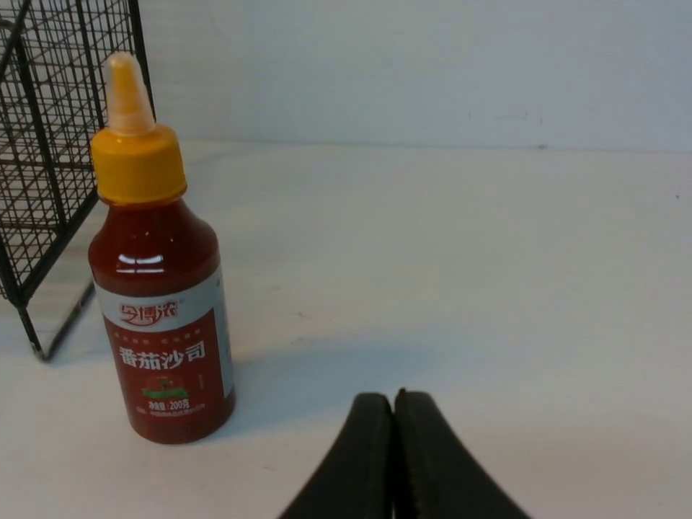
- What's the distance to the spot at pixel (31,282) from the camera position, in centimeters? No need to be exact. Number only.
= 35
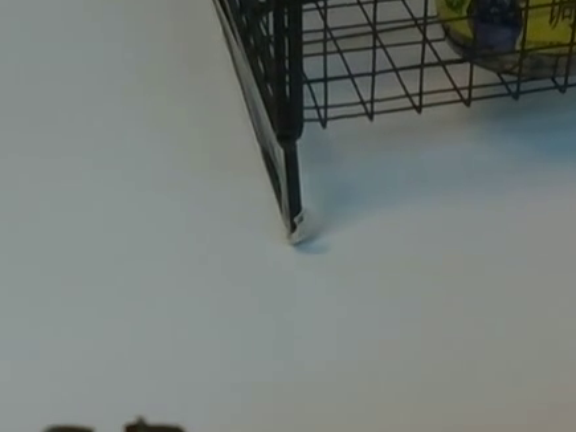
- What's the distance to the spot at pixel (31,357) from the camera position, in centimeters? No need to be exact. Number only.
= 33
